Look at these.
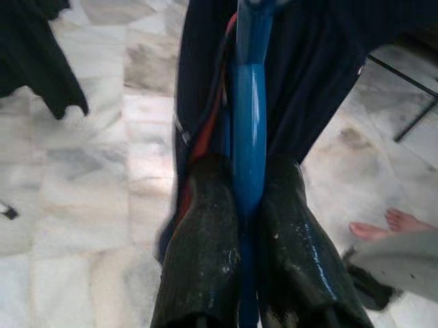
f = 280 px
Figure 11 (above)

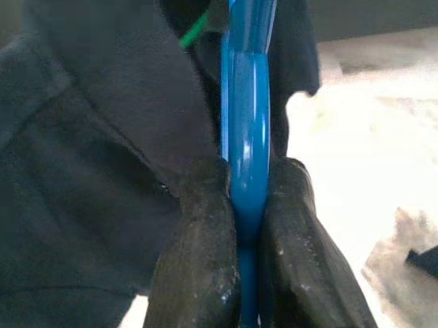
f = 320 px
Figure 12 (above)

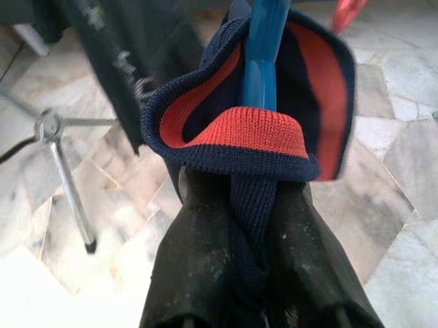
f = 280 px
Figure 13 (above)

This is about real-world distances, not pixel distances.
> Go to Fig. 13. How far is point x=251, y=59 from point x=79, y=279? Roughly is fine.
about 86 cm
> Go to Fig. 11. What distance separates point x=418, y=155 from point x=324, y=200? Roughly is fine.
about 44 cm
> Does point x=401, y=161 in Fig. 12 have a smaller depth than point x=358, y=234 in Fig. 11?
no
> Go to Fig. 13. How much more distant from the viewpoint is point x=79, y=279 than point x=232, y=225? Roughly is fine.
about 70 cm
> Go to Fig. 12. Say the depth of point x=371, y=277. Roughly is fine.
about 72 cm
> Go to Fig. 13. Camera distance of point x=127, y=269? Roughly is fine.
about 76 cm
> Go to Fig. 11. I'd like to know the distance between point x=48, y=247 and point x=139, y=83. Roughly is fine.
about 65 cm
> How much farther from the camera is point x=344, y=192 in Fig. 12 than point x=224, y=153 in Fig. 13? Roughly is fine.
80 cm
